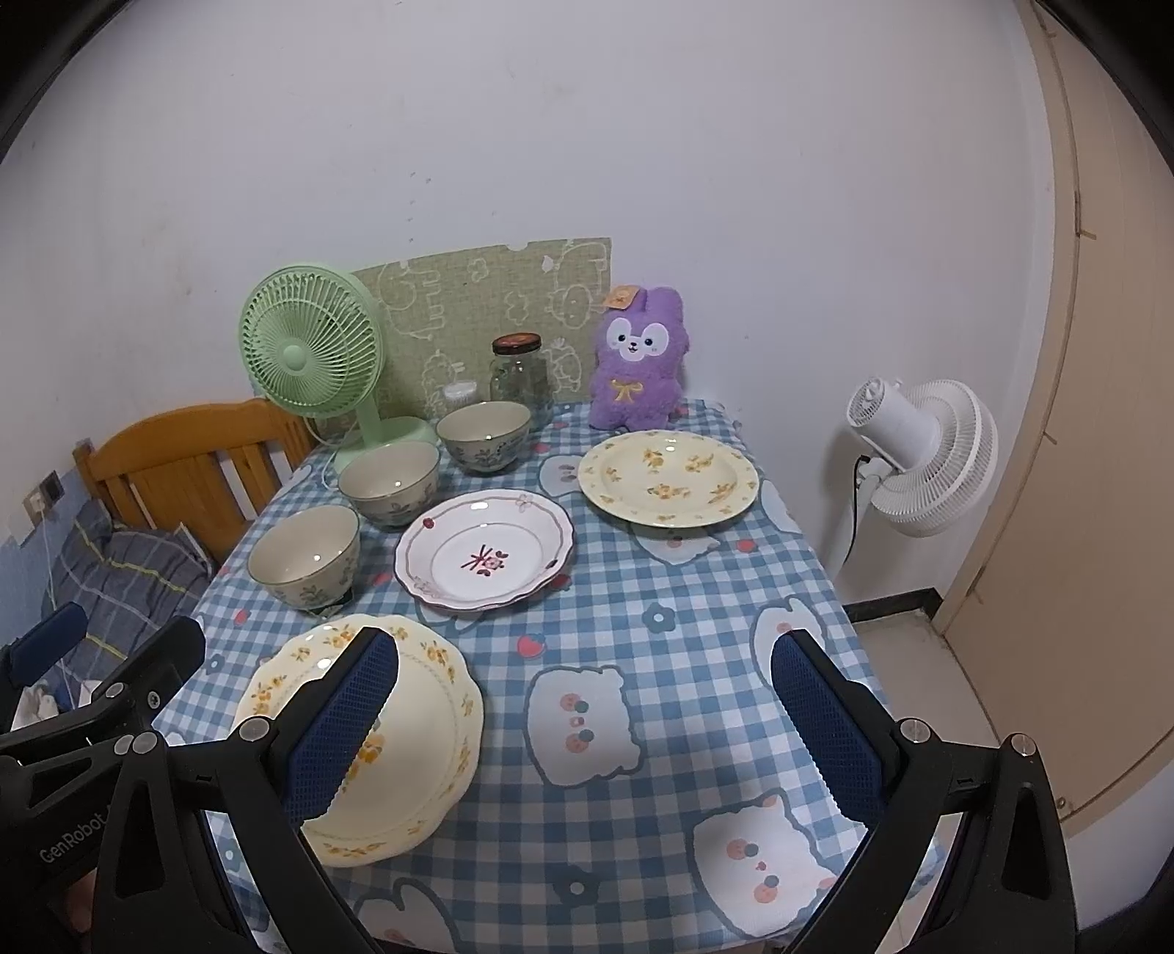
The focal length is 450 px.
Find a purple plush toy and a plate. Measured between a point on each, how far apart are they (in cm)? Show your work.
Purple plush toy: at (642, 343), depth ~ 60.4 cm
Plate: at (654, 478), depth ~ 54.8 cm
Gap in the image plane ~ 19.5 cm
Depth gap = 60.4 - 54.8 = 5.6 cm
Straight-line distance = sqrt(gap in the image plane**2 + depth gap**2) = sqrt(19.5**2 + 5.6**2) = 20.3 cm
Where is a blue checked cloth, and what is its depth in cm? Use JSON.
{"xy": [662, 853], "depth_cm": 21.6}
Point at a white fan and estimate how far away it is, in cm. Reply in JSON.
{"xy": [935, 439], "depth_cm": 57.0}
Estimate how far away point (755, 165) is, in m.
0.518
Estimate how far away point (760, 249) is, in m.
0.603
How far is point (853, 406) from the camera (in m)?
0.642
